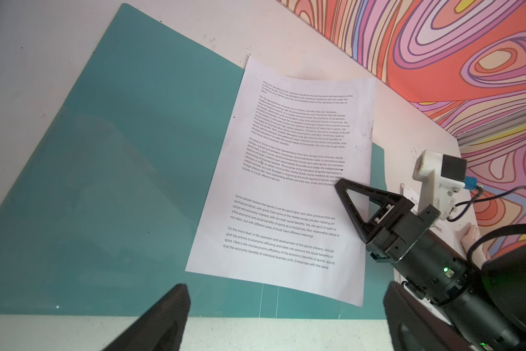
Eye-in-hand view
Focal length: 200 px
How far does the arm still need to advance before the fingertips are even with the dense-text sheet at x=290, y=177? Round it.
About 0.21 m.

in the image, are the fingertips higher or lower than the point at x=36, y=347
The fingertips are higher in the image.

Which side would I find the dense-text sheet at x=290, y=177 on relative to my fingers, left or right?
Pretty sure it's right.

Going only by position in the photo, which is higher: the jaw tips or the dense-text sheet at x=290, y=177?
In the photo, the dense-text sheet at x=290, y=177 appears higher than the jaw tips.

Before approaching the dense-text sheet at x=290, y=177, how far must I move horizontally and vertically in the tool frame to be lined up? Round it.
You'd move 0.01 m right and 0.04 m down.

